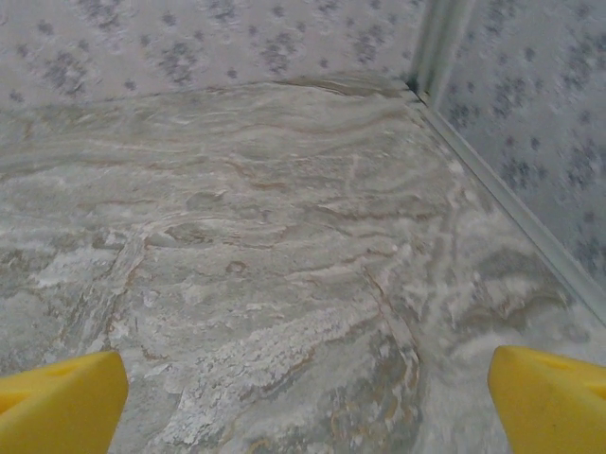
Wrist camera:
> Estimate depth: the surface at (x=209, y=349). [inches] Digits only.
9.3
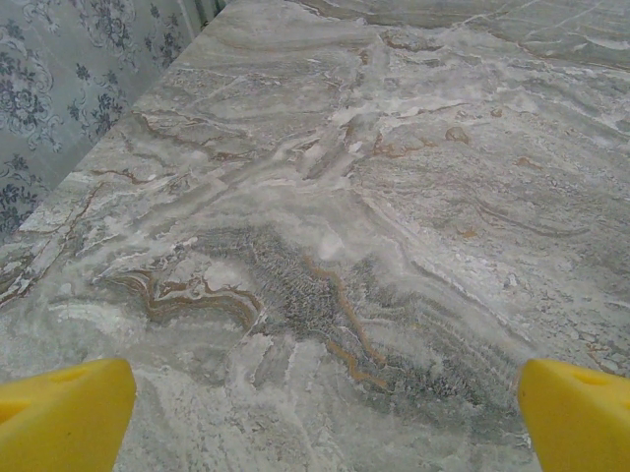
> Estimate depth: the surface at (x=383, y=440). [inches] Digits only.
5.3
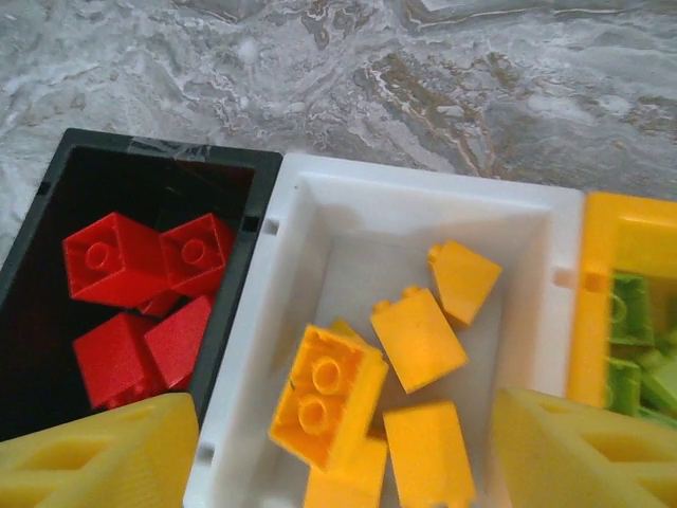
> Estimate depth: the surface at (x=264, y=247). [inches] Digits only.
6.6
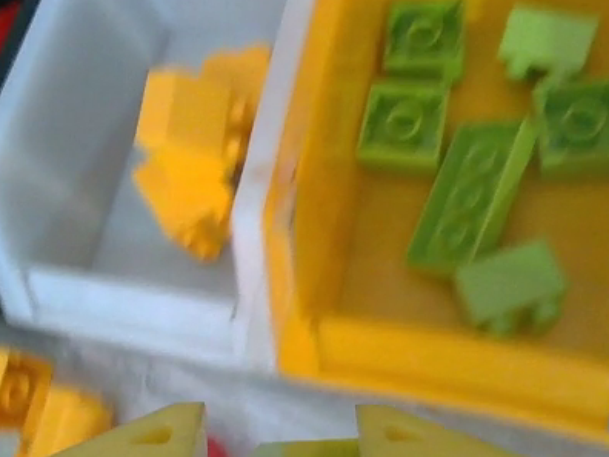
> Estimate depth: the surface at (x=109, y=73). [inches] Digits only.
10.9
